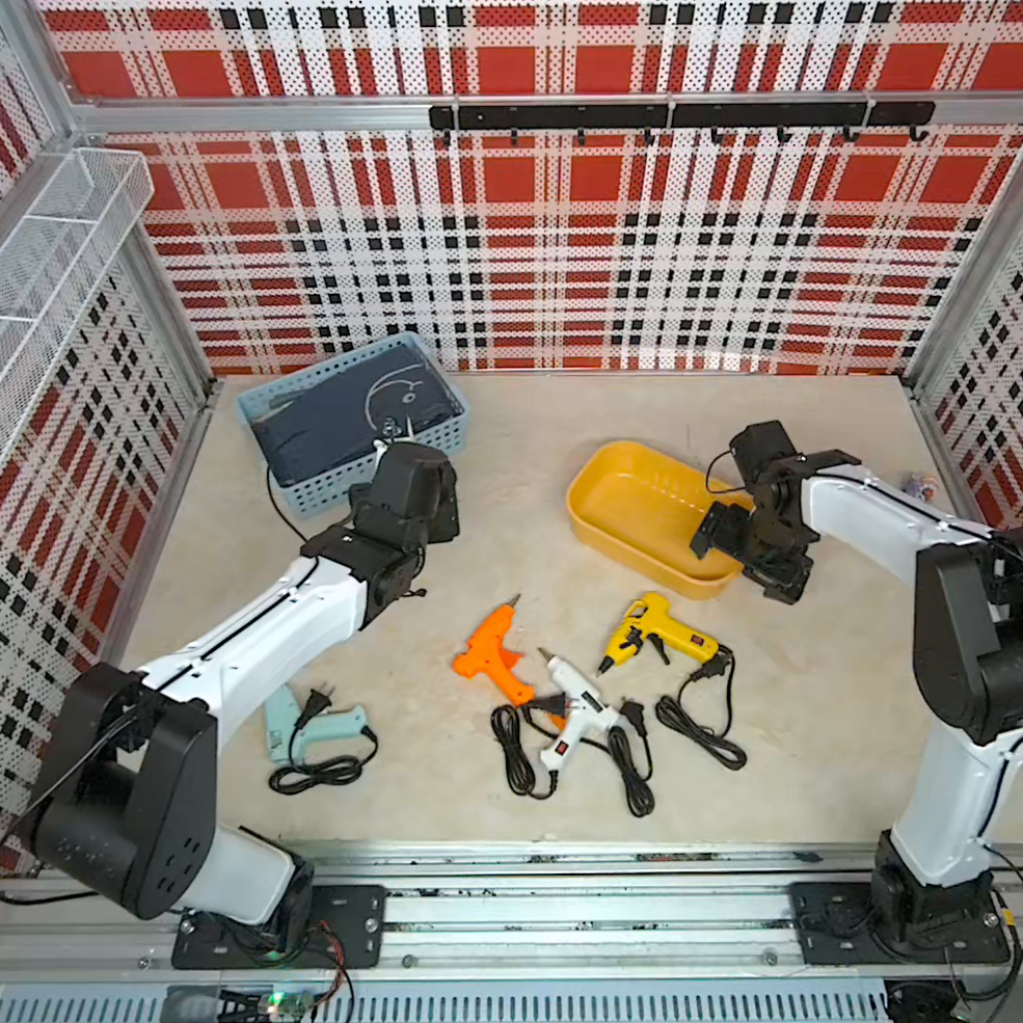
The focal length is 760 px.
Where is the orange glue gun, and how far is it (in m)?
(488, 652), 0.924 m
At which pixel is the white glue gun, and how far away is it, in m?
(592, 709), 0.874 m
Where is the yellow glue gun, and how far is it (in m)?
(643, 621), 0.937 m
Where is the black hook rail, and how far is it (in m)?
(579, 118), 0.899 m
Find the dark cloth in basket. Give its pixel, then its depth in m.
(350, 419), 1.116 m
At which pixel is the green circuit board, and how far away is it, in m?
(235, 1005), 0.732 m
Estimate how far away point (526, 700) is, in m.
0.877
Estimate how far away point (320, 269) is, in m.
1.129
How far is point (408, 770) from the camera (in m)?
0.851
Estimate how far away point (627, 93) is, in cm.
92.0
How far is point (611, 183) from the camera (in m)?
1.015
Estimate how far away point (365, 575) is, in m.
0.609
